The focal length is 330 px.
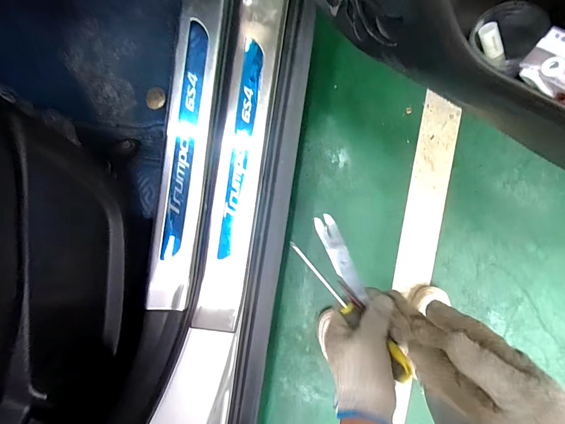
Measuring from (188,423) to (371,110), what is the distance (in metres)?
0.831

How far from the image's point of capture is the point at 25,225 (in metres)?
0.388

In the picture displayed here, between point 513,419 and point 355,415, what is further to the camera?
point 355,415

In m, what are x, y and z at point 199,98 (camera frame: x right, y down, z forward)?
(-0.133, -0.180, 0.533)

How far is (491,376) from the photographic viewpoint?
0.261 metres

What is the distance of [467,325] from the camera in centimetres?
32.0

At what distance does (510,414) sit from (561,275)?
870 millimetres

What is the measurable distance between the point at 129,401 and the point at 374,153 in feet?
2.612

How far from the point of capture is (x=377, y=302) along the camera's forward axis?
39.5 cm

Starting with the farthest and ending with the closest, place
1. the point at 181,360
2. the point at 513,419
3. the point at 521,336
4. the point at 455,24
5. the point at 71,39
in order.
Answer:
1. the point at 521,336
2. the point at 71,39
3. the point at 181,360
4. the point at 455,24
5. the point at 513,419

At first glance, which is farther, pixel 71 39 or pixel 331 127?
pixel 331 127

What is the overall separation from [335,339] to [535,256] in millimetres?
816

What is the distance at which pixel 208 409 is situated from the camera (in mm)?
520

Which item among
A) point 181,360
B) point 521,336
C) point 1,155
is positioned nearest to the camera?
point 1,155

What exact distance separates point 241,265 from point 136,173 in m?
0.244

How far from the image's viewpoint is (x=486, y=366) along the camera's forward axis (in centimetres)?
26.6

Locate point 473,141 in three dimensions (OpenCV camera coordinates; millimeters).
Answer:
(511, -188, 894)

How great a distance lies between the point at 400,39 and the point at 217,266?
453 millimetres

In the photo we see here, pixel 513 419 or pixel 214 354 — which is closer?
pixel 513 419

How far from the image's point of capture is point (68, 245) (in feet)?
1.516

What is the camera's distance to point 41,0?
58.9 centimetres

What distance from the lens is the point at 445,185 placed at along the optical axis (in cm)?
92.3

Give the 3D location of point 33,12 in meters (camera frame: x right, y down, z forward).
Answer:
(-0.436, -0.349, 0.584)
